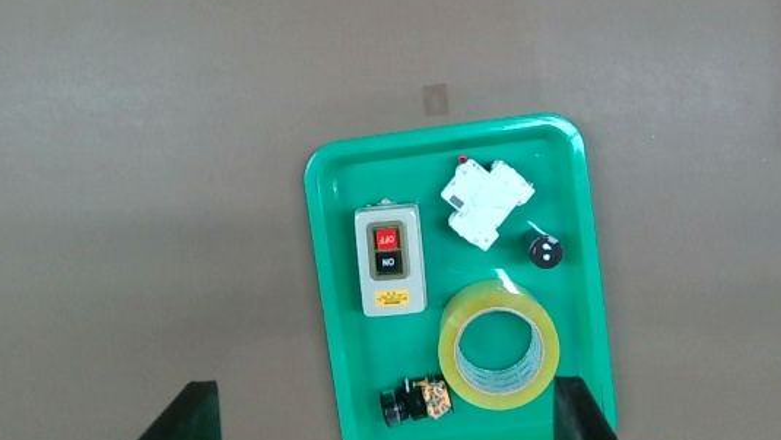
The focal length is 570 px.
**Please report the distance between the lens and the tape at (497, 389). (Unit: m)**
I'd estimate 0.521 metres.

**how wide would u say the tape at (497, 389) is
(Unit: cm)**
Around 11.7 centimetres, I'd say.

